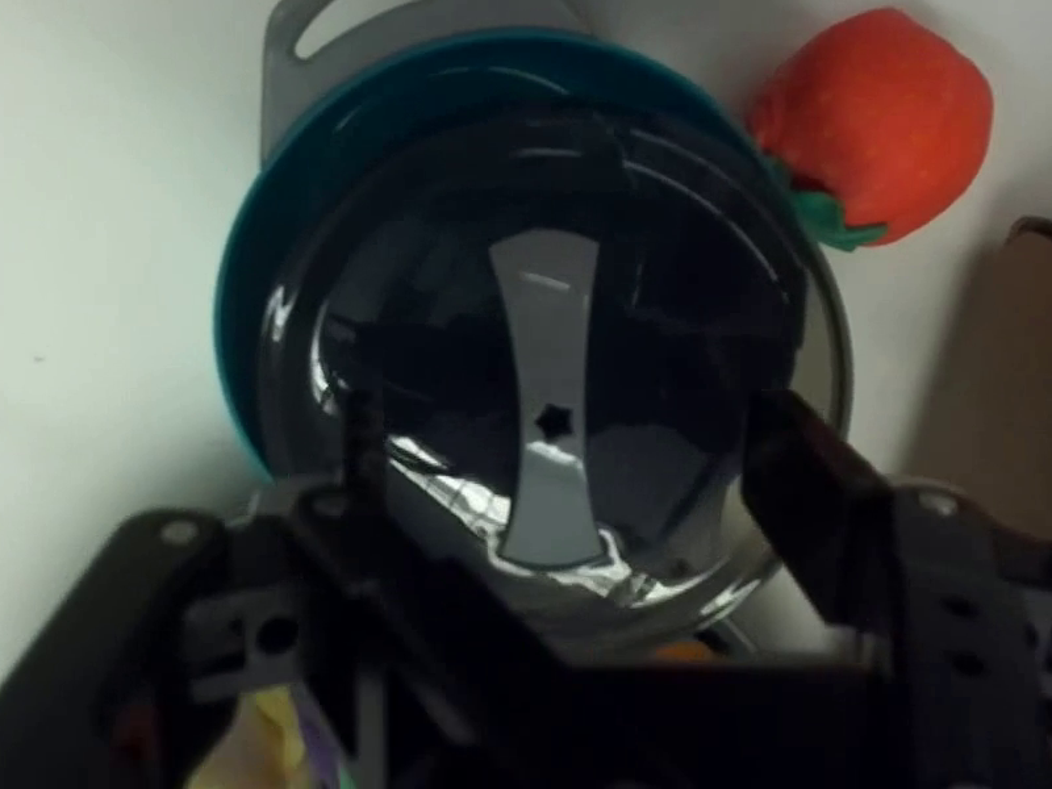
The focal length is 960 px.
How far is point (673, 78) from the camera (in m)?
0.169
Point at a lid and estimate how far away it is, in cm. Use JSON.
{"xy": [555, 284], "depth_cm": 17.0}
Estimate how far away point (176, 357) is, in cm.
26.9
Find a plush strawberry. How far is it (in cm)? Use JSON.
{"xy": [871, 116], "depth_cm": 20.7}
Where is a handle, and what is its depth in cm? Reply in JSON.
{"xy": [514, 1], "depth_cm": 16.6}
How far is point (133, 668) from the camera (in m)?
0.093
